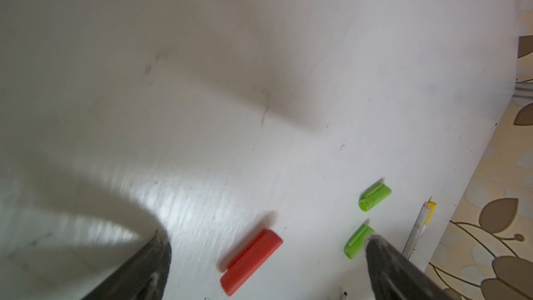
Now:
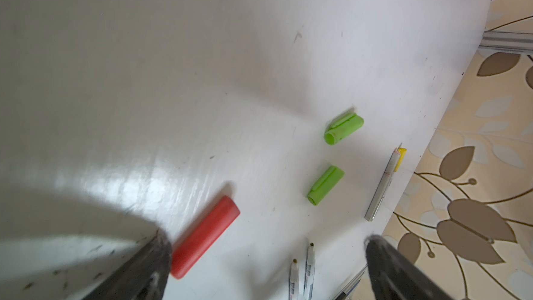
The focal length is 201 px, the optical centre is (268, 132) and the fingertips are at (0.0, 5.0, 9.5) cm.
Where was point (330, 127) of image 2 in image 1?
[363, 197]
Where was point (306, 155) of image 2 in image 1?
[342, 217]
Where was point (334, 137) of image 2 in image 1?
[367, 205]
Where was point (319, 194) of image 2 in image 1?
[354, 249]
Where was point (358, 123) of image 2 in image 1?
[387, 192]
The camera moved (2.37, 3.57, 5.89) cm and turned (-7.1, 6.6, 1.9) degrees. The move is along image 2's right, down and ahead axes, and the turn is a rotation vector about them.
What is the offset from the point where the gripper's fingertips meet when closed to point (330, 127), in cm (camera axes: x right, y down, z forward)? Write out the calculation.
Same point in image 1: (363, 197)
Lens distortion: small, but non-square pixels can throw off triangulation
Depth ≈ 15.9 cm
Right of the camera = (x − centre x) × depth / focal length = (330 − 268) × 15.9 / 201 = 4.9 cm
Down from the camera = (y − centre y) × depth / focal length = (127 − 132) × 15.9 / 201 = -0.4 cm
Offset = (right, down, depth) − fingertips = (4.9, -0.4, 15.9) − (0.0, 5.0, 9.5) = (4.9, -5.4, 6.4) cm
Is that point where the fingertips would close? no
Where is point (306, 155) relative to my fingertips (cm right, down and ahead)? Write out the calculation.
Same point in image 1: (342, 217)
Lens distortion: small, but non-square pixels can throw off triangulation
Depth ≈ 15.1 cm
Right of the camera = (x − centre x) × depth / focal length = (306 − 268) × 15.1 / 201 = 2.9 cm
Down from the camera = (y − centre y) × depth / focal length = (155 − 132) × 15.1 / 201 = 1.7 cm
Offset = (right, down, depth) − fingertips = (2.9, 1.7, 15.1) − (0.0, 5.0, 9.5) = (2.9, -3.3, 5.6) cm
Is that point where the fingertips would close? no
